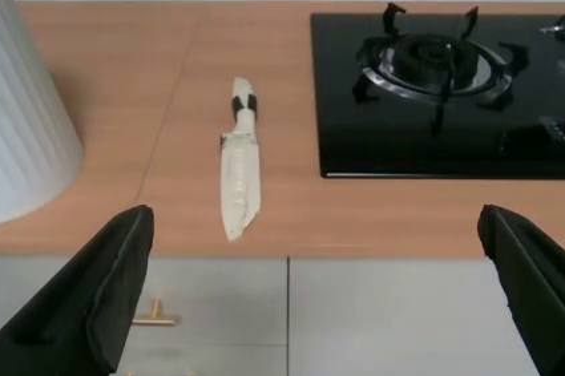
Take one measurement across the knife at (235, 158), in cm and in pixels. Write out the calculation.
Physical size ≈ 4.2 cm
Opposite edges: (221, 159), (258, 157)
Apparent size = √((258 − 221)² + (159 − 157)²) = 37 px
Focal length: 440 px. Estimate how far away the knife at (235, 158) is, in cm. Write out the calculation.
Depth = focal length × physical size ÷ apparent size = 440 × 4.2 ÷ 37 = 49.9 cm
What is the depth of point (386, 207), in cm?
46.0
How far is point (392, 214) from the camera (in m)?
0.45
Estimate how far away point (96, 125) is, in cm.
54.2
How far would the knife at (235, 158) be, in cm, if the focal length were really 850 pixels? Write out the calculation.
Depth = focal length × physical size ÷ apparent size = 850 × 4.2 ÷ 37 = 96.5 cm
